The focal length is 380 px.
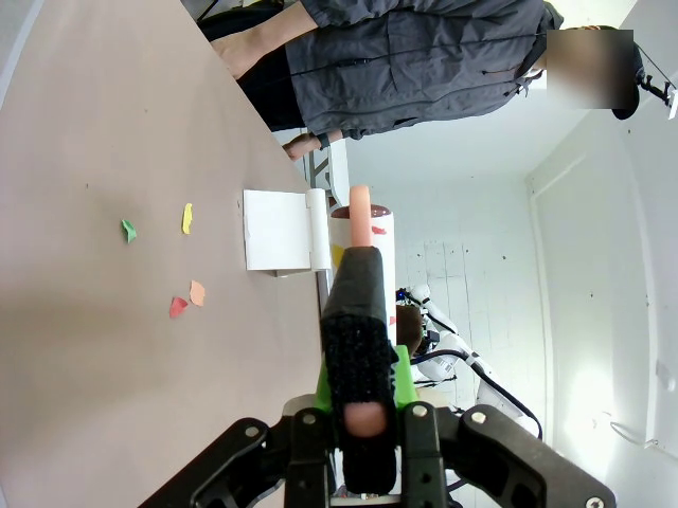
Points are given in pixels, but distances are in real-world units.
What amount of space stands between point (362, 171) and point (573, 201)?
7.083 ft

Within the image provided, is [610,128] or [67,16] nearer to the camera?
[67,16]

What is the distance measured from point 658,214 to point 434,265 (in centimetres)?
270.3

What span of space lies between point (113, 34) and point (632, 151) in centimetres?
299.8

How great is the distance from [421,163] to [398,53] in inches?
123.63

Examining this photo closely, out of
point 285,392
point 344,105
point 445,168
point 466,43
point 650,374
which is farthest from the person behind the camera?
point 445,168

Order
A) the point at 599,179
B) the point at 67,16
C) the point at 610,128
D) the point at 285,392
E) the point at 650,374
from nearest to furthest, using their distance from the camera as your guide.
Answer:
the point at 67,16 → the point at 285,392 → the point at 650,374 → the point at 610,128 → the point at 599,179

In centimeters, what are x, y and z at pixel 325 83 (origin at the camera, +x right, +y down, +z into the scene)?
(-4.6, -42.5, 77.8)

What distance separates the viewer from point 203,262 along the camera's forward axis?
349mm

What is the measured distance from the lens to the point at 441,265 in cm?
438.8

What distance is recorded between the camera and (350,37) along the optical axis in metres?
0.705

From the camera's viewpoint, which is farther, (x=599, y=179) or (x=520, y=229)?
(x=520, y=229)

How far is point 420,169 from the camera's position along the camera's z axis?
384.5cm

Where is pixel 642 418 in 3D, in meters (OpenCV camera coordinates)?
(2.178, 1.063, 2.074)

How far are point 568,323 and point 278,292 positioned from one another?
3694mm

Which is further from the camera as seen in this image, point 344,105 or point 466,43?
point 344,105

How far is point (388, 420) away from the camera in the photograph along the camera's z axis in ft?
0.356

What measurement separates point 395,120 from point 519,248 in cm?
378.8

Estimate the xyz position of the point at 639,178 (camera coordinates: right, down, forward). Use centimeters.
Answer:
(206.1, -67.5, 208.2)

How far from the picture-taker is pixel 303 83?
0.775 meters

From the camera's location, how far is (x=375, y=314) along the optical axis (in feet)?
0.332

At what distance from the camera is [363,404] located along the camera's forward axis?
107 millimetres

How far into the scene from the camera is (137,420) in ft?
0.722
